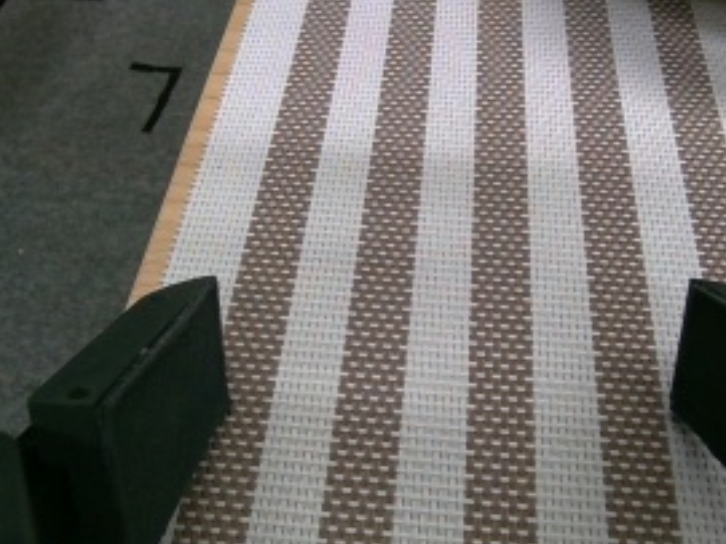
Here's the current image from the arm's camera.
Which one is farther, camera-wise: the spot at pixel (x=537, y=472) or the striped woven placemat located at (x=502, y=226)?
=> striped woven placemat located at (x=502, y=226)
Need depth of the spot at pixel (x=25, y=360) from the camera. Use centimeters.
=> 81.1
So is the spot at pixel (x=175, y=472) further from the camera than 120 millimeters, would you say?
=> no
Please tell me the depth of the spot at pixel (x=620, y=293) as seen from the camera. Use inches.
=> 4.3
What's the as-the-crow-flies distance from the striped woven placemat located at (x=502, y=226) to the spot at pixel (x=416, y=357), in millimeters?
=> 34
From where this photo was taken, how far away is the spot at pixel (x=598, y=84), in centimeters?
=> 13.7
